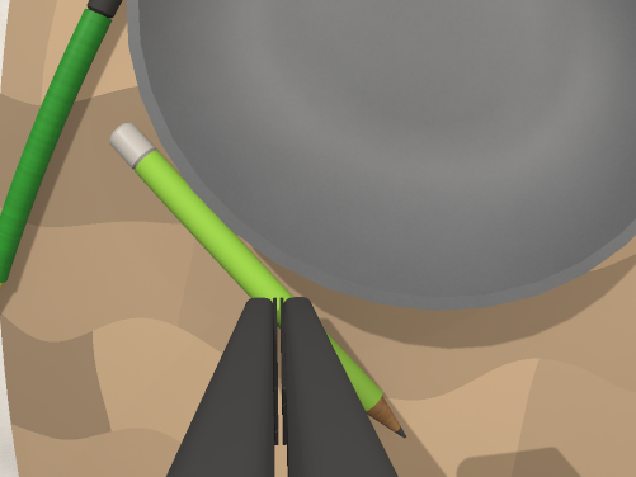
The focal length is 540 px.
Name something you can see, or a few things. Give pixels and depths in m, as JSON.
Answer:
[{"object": "pen", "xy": [230, 250], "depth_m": 0.139}, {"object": "bowl", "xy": [427, 105], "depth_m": 0.133}]

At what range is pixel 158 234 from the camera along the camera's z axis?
0.487ft

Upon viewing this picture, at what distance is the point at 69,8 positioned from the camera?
0.140m

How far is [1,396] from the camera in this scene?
0.164m

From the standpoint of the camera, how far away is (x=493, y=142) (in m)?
0.133

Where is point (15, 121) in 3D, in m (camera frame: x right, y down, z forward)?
(-0.093, -0.037, 0.147)

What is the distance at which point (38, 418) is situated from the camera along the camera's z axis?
162mm

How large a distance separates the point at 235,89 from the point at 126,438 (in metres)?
0.115

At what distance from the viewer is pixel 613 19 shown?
0.393 ft

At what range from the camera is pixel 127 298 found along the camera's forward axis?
15.2 centimetres

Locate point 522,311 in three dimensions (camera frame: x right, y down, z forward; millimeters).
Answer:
(58, 20, 143)

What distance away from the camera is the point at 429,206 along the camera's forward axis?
13.2 cm

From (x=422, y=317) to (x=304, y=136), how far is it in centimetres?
5.9
